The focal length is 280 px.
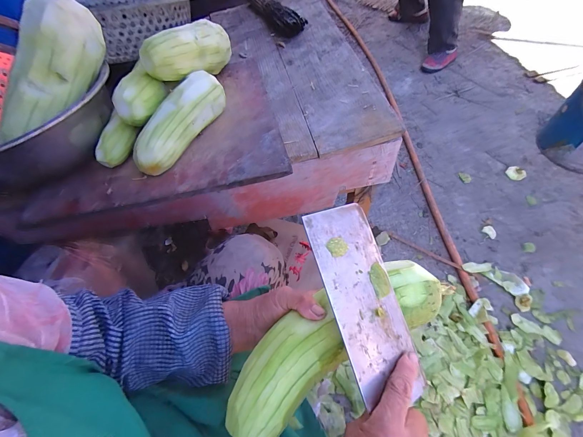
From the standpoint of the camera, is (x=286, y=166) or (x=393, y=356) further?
(x=286, y=166)

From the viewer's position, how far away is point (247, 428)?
249mm

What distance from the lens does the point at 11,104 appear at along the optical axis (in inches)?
14.80

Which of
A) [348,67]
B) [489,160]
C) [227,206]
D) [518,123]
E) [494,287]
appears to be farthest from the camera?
[518,123]

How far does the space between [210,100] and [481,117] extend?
128.9 centimetres

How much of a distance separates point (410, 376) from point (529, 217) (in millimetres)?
988

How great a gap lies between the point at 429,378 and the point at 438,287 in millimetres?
499

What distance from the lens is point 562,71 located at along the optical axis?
53.10 inches

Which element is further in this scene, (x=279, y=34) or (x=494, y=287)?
(x=494, y=287)

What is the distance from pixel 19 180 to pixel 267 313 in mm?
411

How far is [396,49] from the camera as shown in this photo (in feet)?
5.465

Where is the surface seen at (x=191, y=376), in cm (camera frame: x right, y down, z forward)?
(-12.1, 19.2, 34.2)

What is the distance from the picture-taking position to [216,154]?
1.512 feet

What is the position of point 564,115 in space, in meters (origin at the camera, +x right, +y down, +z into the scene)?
(0.975, -0.368, 1.006)

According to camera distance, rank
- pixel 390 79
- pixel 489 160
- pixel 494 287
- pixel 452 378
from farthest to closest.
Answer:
pixel 390 79 → pixel 489 160 → pixel 494 287 → pixel 452 378

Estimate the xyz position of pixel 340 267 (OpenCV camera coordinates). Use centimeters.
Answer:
(4.8, 4.8, 27.6)

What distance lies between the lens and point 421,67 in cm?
152.3

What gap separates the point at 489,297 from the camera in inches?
32.05

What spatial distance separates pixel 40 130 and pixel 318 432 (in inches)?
22.03

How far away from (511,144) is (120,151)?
1382 mm

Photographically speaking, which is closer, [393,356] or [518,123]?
[393,356]

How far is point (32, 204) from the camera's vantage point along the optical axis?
0.419m

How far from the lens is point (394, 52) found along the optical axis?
64.63 inches
